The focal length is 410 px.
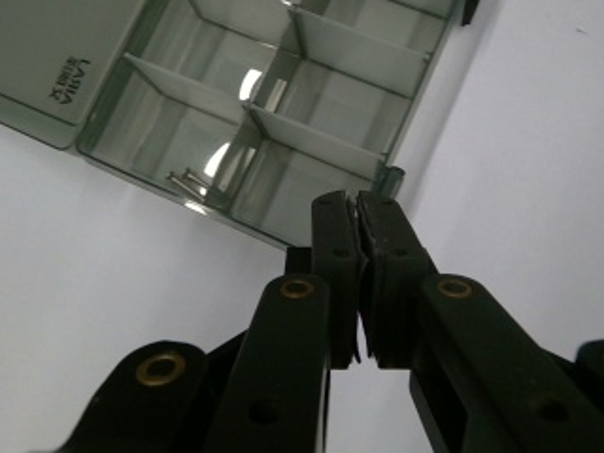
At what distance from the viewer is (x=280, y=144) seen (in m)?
0.216

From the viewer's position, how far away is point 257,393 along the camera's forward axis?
5.3 centimetres

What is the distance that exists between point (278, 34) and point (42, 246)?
16.7 cm

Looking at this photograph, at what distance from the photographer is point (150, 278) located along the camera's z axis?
0.710 ft

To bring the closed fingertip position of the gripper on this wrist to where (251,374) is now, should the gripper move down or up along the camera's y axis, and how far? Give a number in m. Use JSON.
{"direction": "down", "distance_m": 0.018}

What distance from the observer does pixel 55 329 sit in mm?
219

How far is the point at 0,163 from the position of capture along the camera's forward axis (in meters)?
0.235

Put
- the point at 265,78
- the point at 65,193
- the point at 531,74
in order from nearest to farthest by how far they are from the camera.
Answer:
the point at 265,78 < the point at 531,74 < the point at 65,193

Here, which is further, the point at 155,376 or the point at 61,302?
the point at 61,302

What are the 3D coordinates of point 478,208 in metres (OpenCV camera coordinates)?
(0.089, -0.009, 0.201)

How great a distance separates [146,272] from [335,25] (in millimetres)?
152

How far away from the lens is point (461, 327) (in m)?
0.063

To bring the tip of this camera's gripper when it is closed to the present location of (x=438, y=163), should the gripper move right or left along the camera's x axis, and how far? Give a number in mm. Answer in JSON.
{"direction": "right", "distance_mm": 54}

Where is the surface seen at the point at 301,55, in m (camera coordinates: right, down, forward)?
(0.000, -0.091, 0.219)

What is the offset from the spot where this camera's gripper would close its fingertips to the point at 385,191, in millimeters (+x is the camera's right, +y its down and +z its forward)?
(20, -17, 65)

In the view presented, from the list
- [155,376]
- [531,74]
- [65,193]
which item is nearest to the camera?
[155,376]

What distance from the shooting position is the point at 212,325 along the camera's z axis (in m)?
0.210

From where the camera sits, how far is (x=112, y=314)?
0.216 m

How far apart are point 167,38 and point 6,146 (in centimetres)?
10.8

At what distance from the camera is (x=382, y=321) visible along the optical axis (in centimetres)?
8.3

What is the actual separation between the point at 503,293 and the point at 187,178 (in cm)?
17.0

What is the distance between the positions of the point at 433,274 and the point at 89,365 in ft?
0.658

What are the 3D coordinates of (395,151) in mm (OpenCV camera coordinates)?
(40, -32, 174)

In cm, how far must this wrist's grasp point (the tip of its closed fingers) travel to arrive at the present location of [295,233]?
10.1

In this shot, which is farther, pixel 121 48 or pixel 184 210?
pixel 184 210

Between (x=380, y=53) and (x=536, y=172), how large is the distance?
9.9 cm

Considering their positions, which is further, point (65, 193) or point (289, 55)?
point (65, 193)
